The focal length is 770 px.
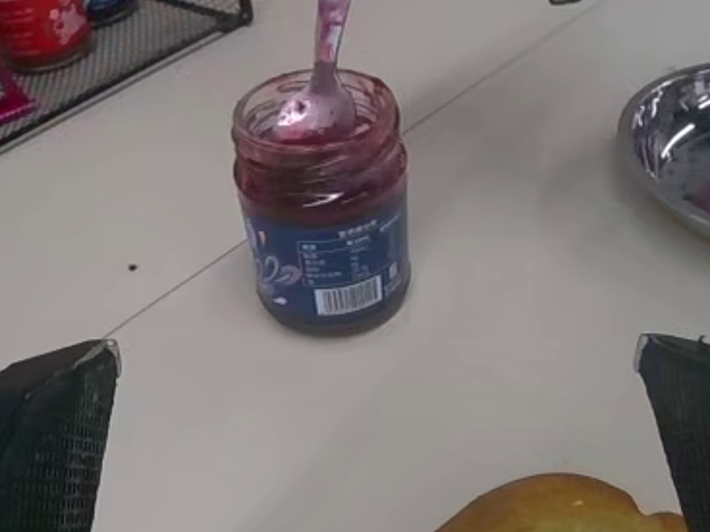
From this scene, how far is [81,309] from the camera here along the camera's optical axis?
0.989 ft

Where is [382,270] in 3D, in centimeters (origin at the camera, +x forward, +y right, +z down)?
(26.4, 0.9, 0.2)

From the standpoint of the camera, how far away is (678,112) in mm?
342

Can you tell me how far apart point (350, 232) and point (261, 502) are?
0.292ft

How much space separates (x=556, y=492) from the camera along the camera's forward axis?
203mm

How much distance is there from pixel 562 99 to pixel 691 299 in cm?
15.1

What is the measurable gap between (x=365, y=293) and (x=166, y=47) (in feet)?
0.933

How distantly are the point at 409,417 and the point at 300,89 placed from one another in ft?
0.372

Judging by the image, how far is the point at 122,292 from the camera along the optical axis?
12.12 inches

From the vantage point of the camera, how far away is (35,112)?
1.394 feet

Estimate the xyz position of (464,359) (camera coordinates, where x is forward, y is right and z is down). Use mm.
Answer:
(269, 38, 33)

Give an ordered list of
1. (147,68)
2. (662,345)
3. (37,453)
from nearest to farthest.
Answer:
(37,453) → (662,345) → (147,68)

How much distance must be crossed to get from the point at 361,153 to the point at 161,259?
0.122 metres

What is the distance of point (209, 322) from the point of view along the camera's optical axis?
0.954 ft

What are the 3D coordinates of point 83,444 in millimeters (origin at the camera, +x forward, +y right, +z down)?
(85, -31, 20)

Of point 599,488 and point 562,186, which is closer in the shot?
point 599,488

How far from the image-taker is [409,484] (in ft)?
0.759

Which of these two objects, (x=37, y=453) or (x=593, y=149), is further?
(x=593, y=149)

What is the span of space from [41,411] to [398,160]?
190 mm

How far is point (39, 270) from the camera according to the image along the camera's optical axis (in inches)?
12.68

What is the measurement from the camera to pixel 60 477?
0.077 metres

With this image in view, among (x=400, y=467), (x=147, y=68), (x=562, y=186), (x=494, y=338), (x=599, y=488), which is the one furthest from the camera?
(x=147, y=68)
